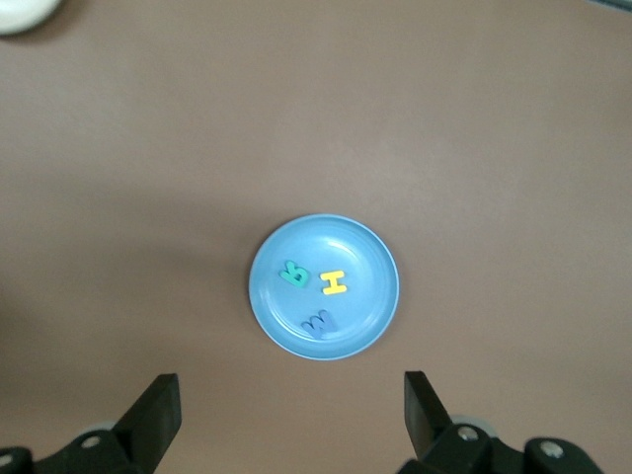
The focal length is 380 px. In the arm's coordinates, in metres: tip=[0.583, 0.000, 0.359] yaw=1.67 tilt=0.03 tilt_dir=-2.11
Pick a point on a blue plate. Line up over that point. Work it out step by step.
Blue plate: pixel (323, 274)
Spot straight below the gripper: (313, 256)
Gap right in the picture: about 0.013 m
Gap up in the picture: about -0.023 m
Picture right, in the arm's axes = (cos(yaw), sin(yaw)) = (cos(1.67), sin(1.67)) = (-0.099, 0.995)
Picture up, in the arm's axes = (-sin(yaw), cos(yaw)) = (-0.995, -0.099)
Move = gap right * picture right + gap up * picture up = 0.013 * (-0.099, 0.995) + (-0.023) * (-0.995, -0.099) = (0.022, 0.015) m
Target = tip + move = (0.583, 0.000) + (0.022, 0.015) = (0.605, 0.015) m
Distance to move = sqrt(0.022^2 + 0.015^2) = 0.027 m
Lined up before moving (within 0.02 m)? 0.027 >= 0.02, so no
